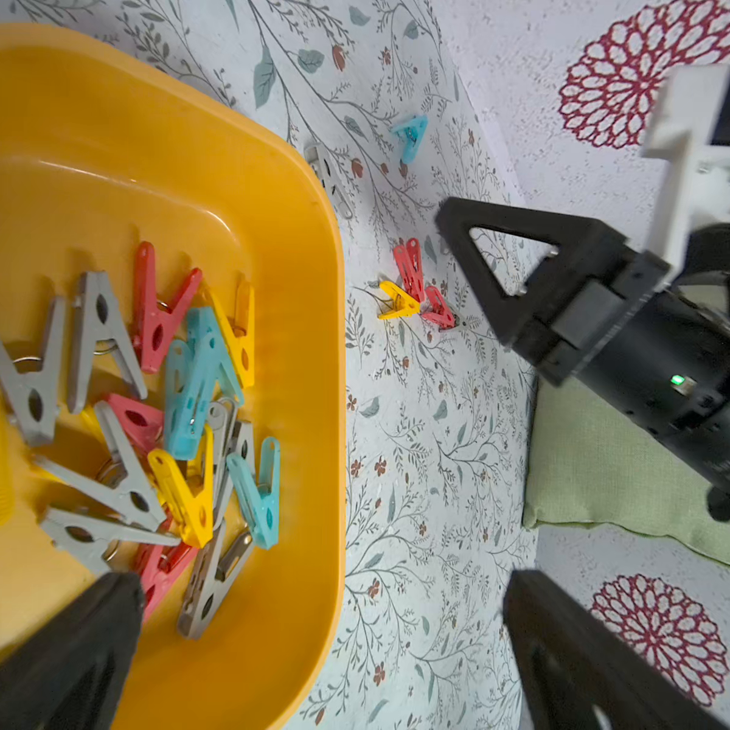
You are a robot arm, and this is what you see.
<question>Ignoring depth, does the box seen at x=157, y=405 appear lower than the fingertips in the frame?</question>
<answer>no</answer>
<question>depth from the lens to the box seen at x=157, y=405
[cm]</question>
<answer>19.9</answer>
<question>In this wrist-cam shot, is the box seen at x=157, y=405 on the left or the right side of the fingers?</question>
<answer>left</answer>
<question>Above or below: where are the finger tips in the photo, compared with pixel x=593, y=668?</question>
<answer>above</answer>
